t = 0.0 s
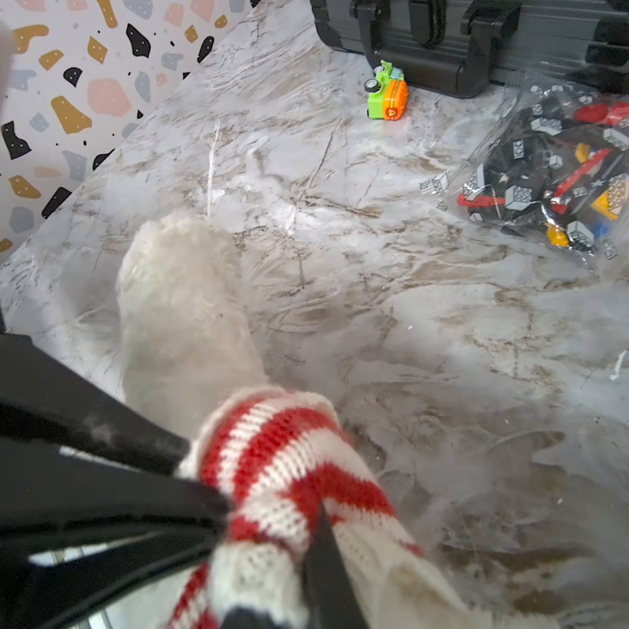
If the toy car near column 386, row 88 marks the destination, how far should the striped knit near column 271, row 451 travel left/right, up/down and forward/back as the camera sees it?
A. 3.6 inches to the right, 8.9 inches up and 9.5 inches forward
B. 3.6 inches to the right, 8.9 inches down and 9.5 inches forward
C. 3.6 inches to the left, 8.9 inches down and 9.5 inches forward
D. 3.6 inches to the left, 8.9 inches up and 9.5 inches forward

A

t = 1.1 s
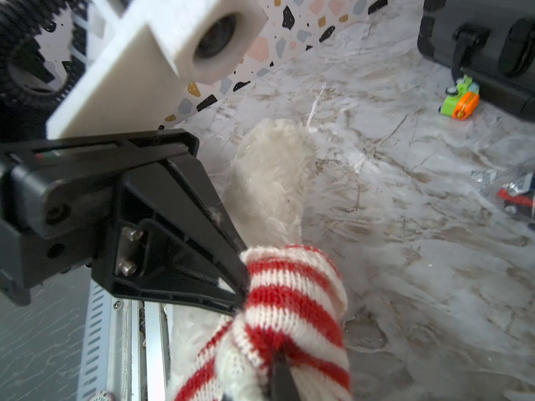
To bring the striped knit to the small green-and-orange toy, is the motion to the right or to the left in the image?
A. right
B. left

A

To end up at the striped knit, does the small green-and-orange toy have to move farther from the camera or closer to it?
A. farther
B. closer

B

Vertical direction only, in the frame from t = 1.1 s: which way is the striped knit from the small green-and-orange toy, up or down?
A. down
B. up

A

